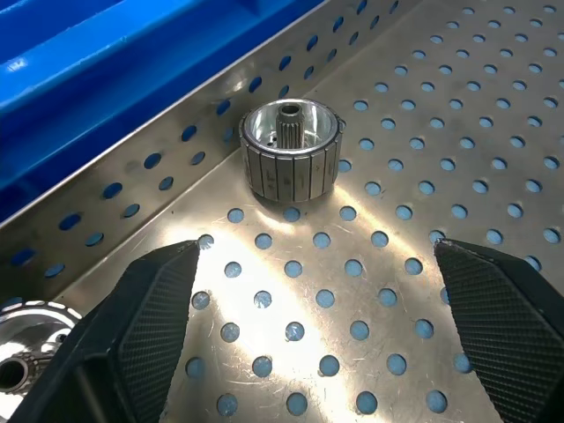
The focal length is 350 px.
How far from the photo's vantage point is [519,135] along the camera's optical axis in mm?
162

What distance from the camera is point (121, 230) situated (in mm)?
132

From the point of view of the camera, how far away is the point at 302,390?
0.374 ft

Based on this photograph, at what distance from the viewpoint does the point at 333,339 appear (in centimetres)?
12.1

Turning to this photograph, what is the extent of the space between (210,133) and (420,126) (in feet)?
0.319

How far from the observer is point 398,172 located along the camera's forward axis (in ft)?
0.498

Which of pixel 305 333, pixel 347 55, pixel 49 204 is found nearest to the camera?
pixel 49 204

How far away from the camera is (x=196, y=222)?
0.141m

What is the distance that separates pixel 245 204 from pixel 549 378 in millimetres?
108

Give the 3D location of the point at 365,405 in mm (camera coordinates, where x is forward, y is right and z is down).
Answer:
(112, 28, 63)

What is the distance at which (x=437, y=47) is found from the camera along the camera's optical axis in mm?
187

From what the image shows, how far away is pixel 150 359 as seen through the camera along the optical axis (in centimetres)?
6.8

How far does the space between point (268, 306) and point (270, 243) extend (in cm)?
2.4

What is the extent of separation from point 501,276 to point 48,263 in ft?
0.424

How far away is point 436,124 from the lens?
16.4cm

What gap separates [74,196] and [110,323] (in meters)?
0.059

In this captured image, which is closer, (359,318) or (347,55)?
(359,318)

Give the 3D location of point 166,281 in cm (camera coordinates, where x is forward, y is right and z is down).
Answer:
(7.7, -2.4, 1.5)

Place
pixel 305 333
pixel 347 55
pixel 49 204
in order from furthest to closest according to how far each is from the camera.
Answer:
pixel 347 55, pixel 305 333, pixel 49 204

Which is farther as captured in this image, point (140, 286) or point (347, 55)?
point (347, 55)

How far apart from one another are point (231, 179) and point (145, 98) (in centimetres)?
4.9

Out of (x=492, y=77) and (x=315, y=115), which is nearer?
(x=315, y=115)

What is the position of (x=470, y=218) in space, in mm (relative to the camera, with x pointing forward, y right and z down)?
(143, 79, 3)
